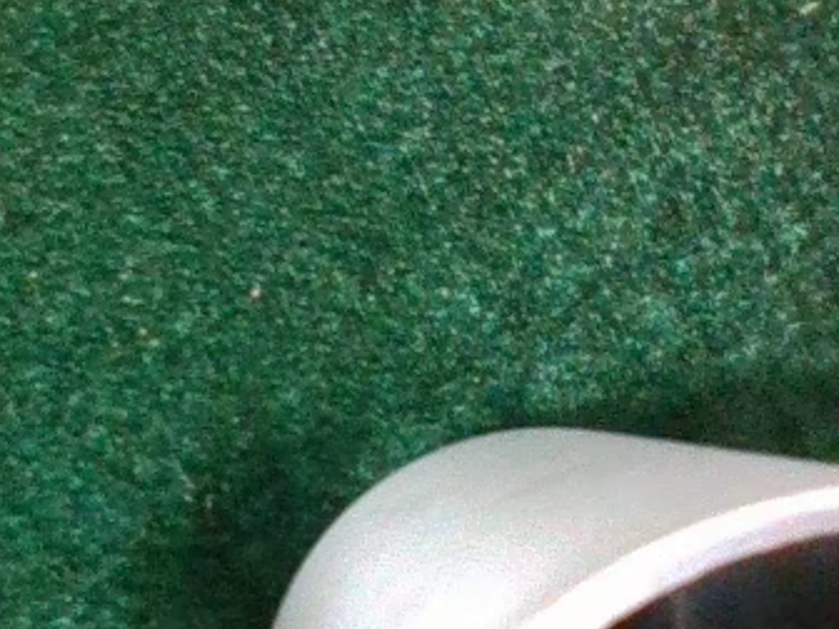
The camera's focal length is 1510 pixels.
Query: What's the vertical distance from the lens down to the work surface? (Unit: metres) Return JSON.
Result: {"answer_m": 0.188}
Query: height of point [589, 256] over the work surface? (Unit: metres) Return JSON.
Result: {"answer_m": 0.000}
